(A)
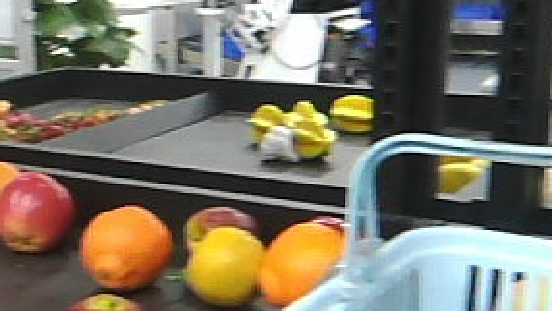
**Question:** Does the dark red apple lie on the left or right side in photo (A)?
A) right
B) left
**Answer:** B)

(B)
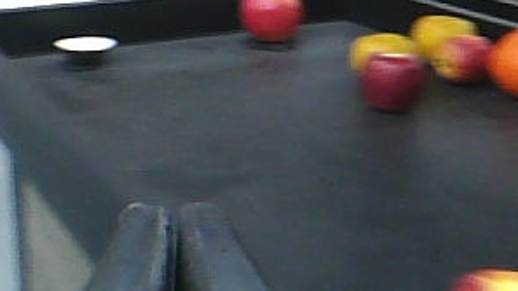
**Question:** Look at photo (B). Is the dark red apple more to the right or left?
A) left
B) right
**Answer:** B)

